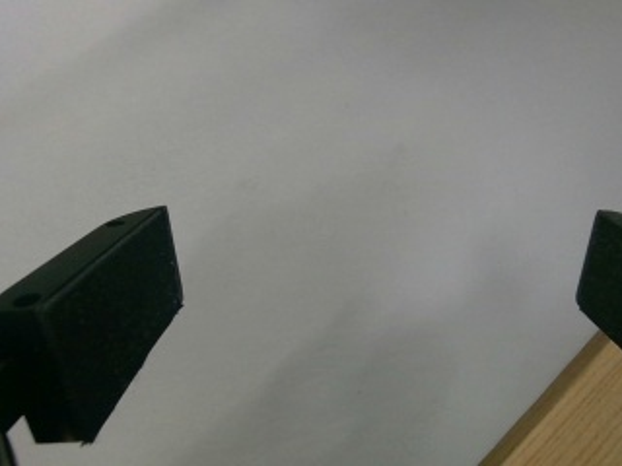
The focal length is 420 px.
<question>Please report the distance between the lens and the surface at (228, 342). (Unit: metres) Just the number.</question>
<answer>0.146</answer>
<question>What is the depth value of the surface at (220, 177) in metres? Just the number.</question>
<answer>0.183</answer>
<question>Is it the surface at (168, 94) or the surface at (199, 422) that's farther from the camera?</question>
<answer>surface at (168, 94)</answer>
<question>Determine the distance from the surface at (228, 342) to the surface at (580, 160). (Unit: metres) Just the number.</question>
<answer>0.147</answer>
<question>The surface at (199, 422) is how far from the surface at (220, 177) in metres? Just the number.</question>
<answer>0.095</answer>
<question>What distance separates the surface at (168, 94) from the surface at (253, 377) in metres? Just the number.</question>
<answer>0.149</answer>
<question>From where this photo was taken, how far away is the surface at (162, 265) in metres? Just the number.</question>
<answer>0.089</answer>
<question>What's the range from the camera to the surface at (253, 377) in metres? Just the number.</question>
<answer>0.139</answer>
